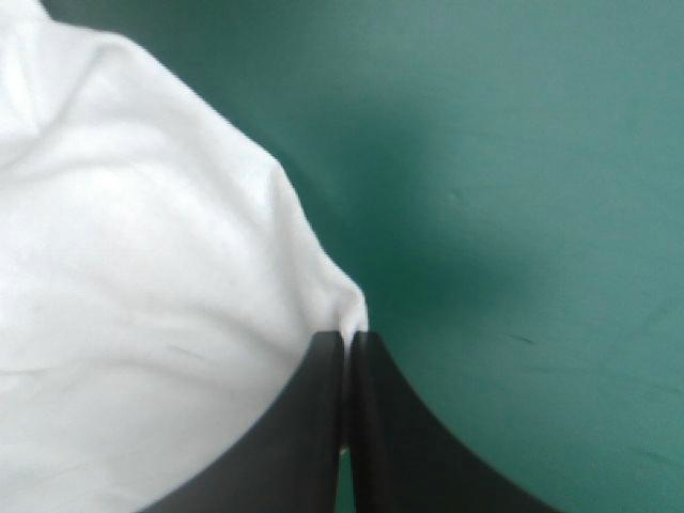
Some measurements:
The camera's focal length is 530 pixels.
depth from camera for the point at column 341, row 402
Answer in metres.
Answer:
0.103 metres
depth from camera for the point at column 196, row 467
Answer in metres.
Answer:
0.165 metres
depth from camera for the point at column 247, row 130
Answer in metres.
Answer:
0.140 metres
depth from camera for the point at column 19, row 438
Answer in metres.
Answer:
0.166 metres
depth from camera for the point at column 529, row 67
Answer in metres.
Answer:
0.131 metres
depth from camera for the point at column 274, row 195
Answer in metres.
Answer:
0.142 metres
